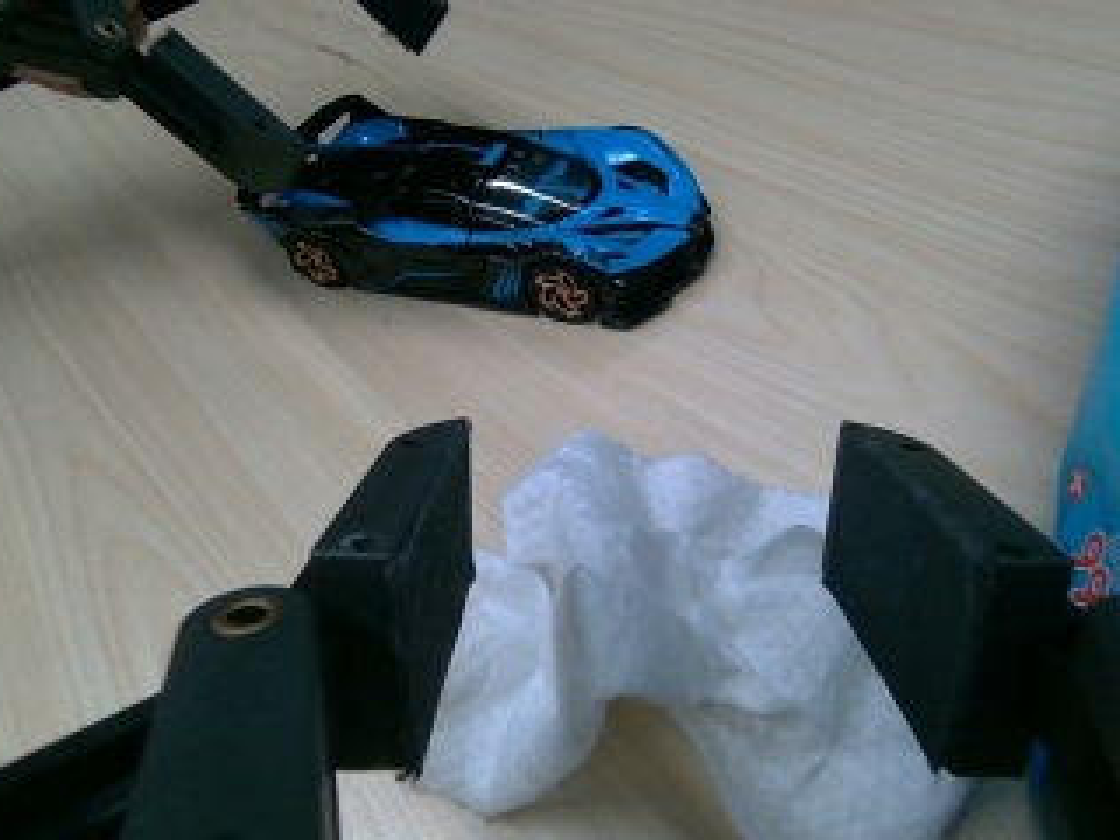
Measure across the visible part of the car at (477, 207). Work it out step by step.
True size: about 5.7 cm
Edges: (466, 303), (486, 129)
Size in pixels = sqrt((486 - 466)^2 + (303 - 129)^2) = 175 px
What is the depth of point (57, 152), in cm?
37.6
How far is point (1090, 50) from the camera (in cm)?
26.8
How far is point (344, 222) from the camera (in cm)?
23.3
